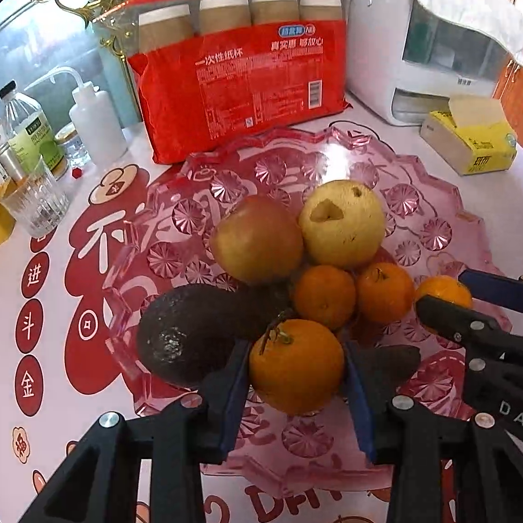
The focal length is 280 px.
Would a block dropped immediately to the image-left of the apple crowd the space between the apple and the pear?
no
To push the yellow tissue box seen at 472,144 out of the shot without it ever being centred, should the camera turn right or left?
left
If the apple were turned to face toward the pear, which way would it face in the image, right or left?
right
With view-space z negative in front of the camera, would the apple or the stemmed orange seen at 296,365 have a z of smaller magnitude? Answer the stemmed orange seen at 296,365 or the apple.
the stemmed orange
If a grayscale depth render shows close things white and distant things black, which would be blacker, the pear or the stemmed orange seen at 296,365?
the pear
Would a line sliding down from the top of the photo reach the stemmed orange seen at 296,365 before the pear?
no
